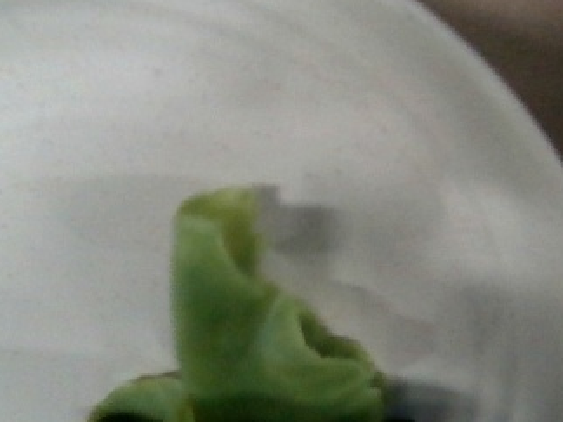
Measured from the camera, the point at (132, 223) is 13.1 cm away.
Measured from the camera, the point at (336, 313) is 13.4 cm away.
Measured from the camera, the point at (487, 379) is 13.3 cm away.
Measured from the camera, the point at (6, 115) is 12.4 cm away.
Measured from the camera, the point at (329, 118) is 11.8 cm away.
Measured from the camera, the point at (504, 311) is 12.7 cm away.
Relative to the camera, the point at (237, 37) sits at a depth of 11.4 cm.
